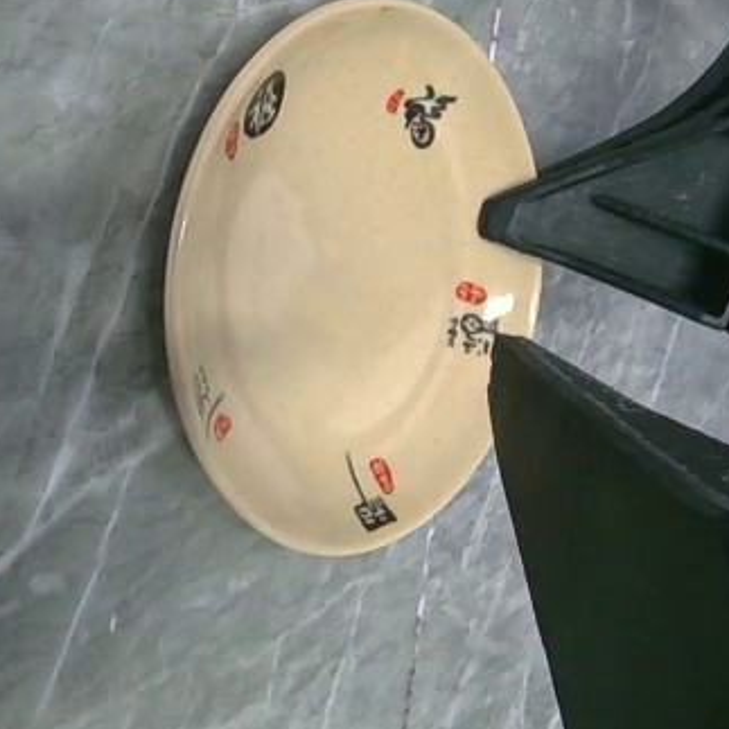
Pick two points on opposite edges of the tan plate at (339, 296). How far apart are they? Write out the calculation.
True size ≈ 14.7 cm
Opposite edges: (354, 1), (354, 551)
Apparent size = 551 - 1 = 550 px
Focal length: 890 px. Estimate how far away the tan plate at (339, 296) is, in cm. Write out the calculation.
Depth = focal length × true size / apparent size = 890 × 14.7 / 550 = 23.8 cm
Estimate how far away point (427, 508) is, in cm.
26.4
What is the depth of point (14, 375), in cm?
19.1
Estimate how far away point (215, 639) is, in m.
0.235
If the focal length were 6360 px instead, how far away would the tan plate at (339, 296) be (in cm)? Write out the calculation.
Depth = focal length × true size / apparent size = 6360 × 14.7 / 550 = 170.0 cm
